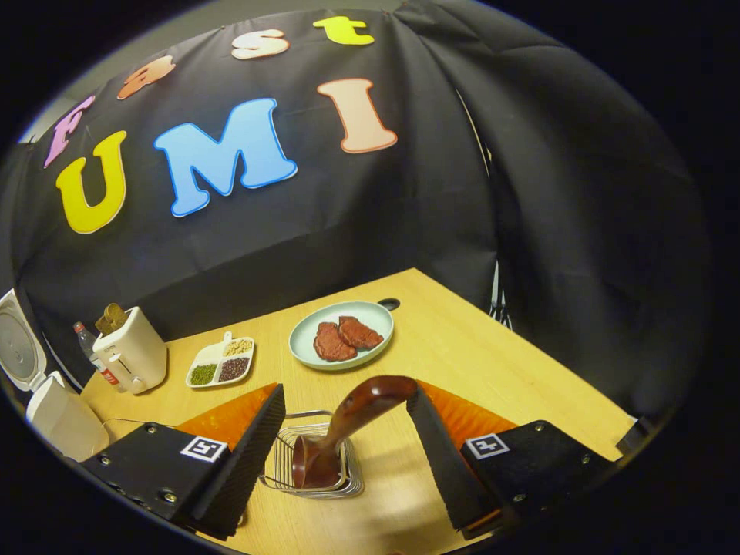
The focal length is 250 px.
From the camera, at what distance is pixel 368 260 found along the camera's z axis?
2.126 ft

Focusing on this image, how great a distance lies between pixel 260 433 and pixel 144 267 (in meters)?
0.69

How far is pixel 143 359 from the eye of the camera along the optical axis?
332mm

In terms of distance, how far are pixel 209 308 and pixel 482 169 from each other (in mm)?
916

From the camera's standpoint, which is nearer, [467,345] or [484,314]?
[467,345]

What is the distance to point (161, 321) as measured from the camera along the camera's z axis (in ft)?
1.71

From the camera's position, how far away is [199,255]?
0.52m

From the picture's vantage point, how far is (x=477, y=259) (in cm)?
72.4

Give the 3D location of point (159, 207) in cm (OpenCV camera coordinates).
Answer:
(-53.4, -21.1, 43.6)

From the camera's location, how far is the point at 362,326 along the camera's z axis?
0.43m

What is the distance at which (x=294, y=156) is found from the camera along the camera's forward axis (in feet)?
1.70

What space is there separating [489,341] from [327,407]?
10.41 inches

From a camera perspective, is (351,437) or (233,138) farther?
(233,138)

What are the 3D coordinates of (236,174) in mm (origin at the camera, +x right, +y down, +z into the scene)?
(-318, -289, 490)

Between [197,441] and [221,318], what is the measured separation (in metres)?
0.64

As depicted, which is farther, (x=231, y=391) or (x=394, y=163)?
(x=394, y=163)

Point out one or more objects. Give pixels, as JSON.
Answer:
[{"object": "cream toaster", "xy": [132, 359]}, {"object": "small wire-mesh chopstick holder", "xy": [352, 475]}, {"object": "dark brown wooden spoon", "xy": [343, 431]}]

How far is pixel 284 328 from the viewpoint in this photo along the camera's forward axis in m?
0.52
